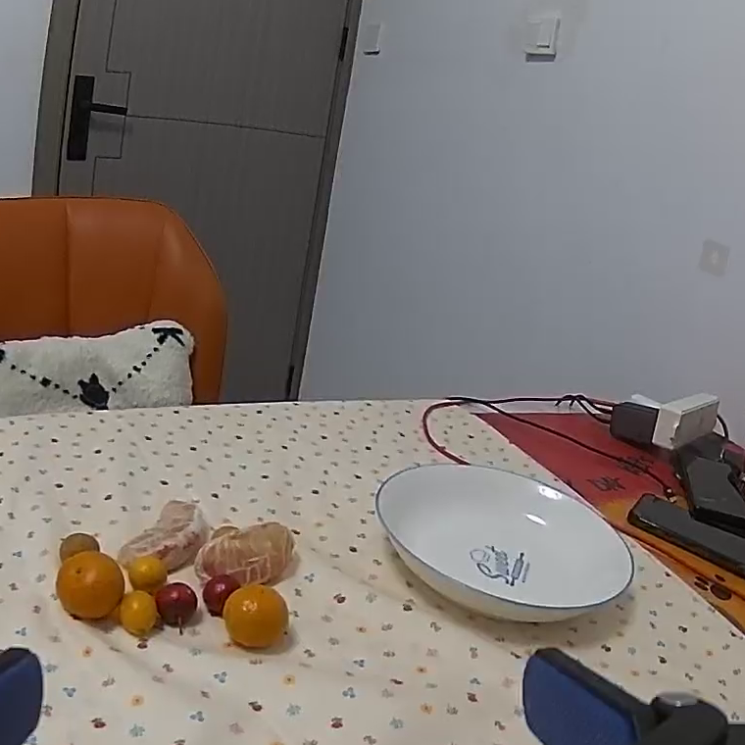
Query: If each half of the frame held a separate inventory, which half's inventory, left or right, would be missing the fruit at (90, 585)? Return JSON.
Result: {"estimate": "right"}
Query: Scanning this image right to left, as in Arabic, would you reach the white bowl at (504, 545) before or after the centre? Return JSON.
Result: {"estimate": "before"}
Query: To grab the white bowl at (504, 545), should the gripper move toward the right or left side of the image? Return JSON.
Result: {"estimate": "right"}
